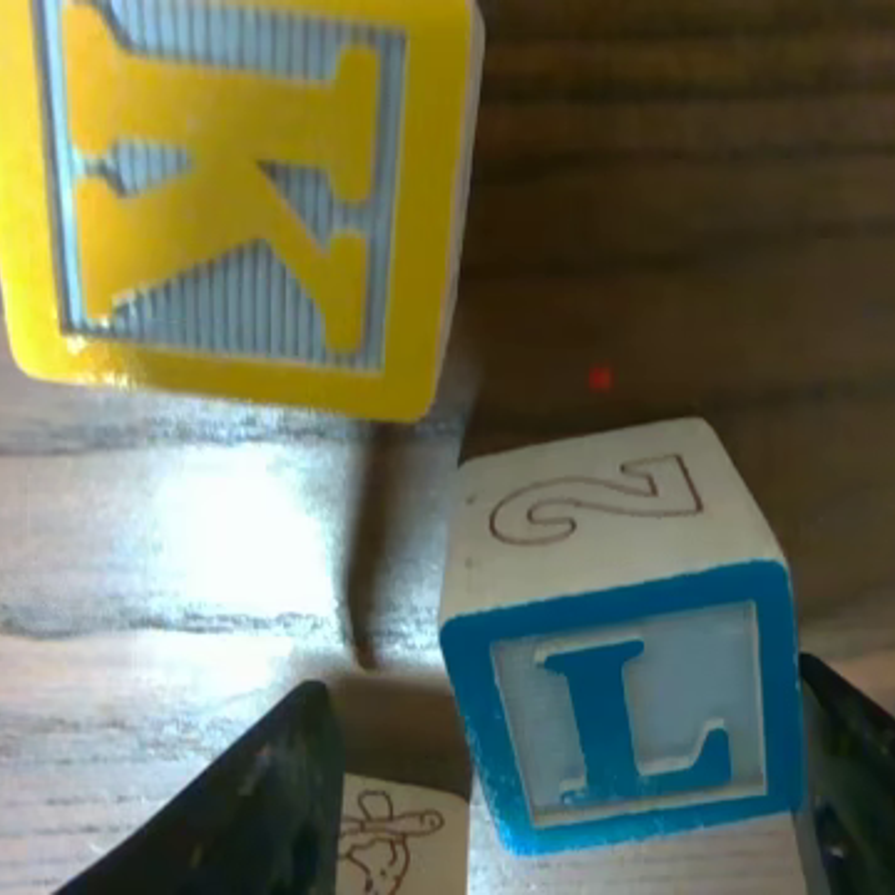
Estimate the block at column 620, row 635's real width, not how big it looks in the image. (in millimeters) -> 30
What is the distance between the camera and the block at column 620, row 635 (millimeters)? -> 68
